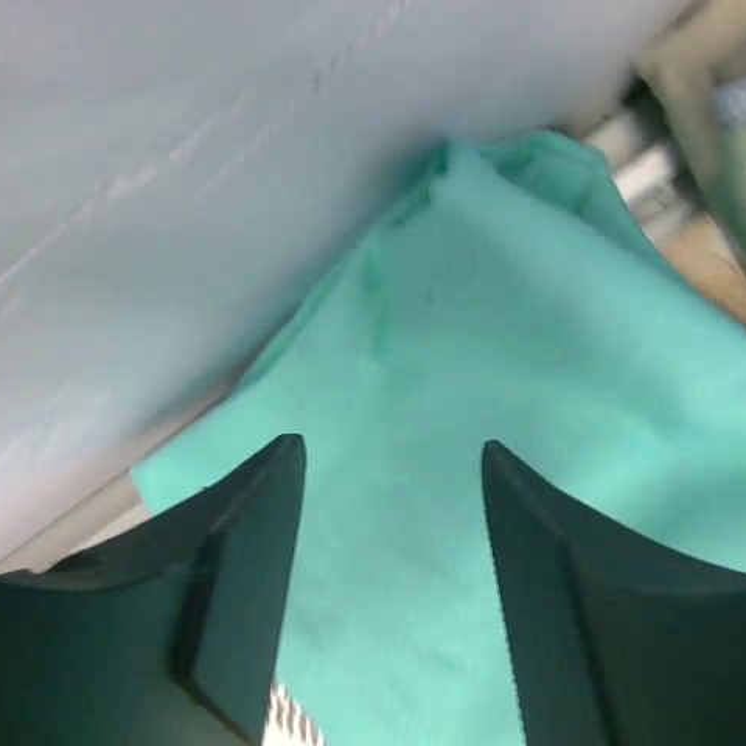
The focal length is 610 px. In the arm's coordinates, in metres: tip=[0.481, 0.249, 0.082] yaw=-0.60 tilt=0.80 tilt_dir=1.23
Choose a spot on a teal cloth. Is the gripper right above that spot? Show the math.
Teal cloth: pixel (721, 473)
Spot straight below the gripper: (433, 415)
Offset right in the image ≈ 0.087 m
Offset up in the image ≈ -0.012 m
Image right, in the arm's axes = (cos(yaw), sin(yaw)) = (cos(-0.60), sin(-0.60)) = (0.825, -0.565)
Image up, in the arm's axes = (-sin(yaw), cos(yaw)) = (0.565, 0.825)
Move = offset right * image right + offset up * image up = 0.087 * (0.825, -0.565) + (-0.012) * (0.565, 0.825) = (0.065, -0.059) m
Goal = tip + move = (0.481, 0.249) + (0.065, -0.059) = (0.546, 0.190) m
Length of the move = sqrt(0.065^2 + (-0.059)^2) = 0.088 m
Lined up (within 0.02 m)? 0.088 >= 0.02, so no
